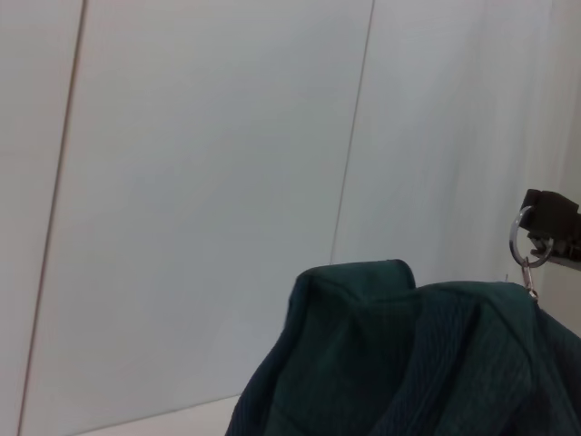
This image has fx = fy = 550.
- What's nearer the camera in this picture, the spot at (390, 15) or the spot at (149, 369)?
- The spot at (149, 369).
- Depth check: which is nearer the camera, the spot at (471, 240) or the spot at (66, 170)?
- The spot at (66, 170).
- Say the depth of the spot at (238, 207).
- About 55 cm.
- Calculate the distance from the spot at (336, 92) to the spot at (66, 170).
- About 34 cm.
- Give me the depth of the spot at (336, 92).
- About 65 cm.
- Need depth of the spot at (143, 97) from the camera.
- About 45 cm.
